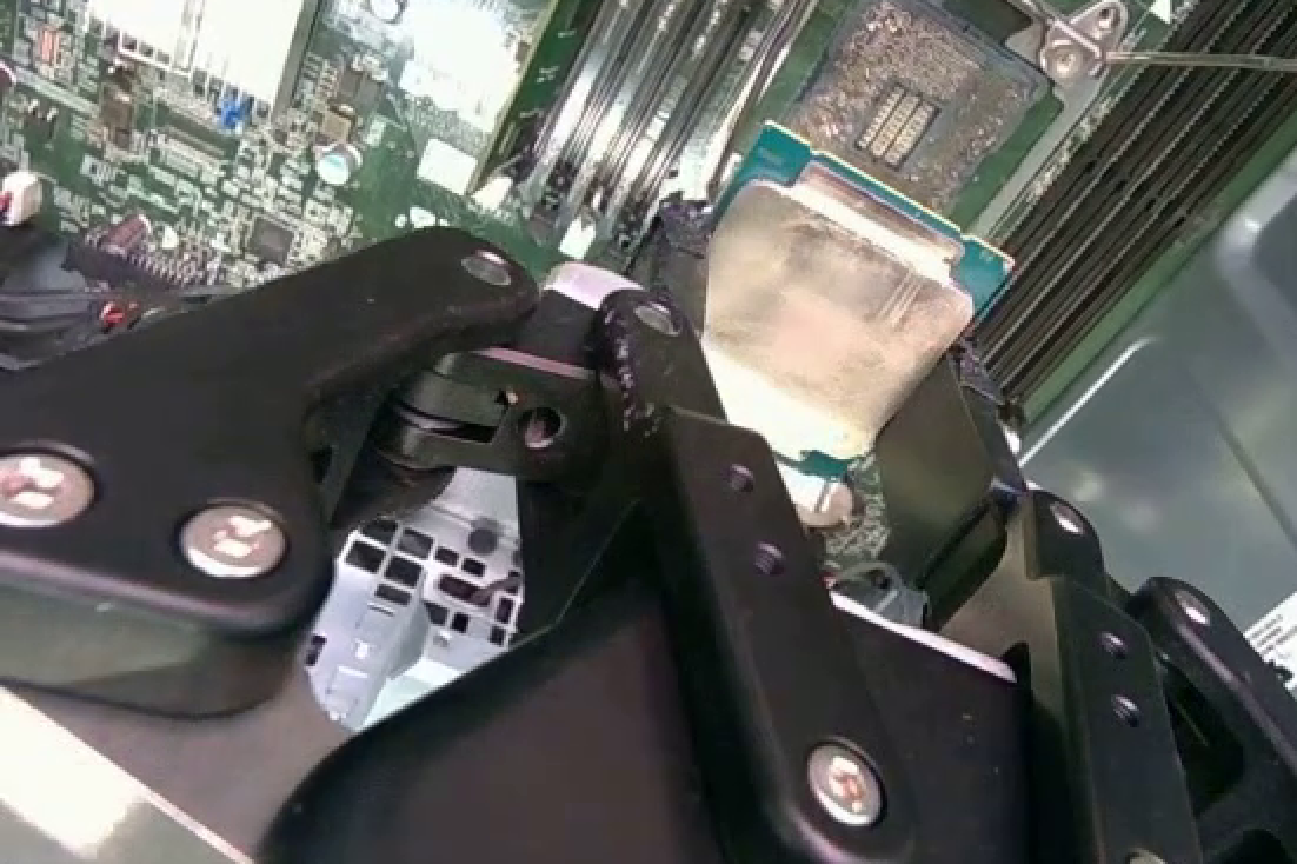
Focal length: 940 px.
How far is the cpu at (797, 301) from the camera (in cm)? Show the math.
Real size ≈ 4.1 cm
Edge pixels: (708, 250), (926, 376)
Size in pixels = √((926 − 708)² + (376 − 250)²) = 252 px
Distance = focal length × real size / size in pixels = 940 × 4.1 / 252 = 15.3 cm
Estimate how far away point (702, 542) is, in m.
0.077
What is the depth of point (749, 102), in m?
0.230
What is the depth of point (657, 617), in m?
0.077
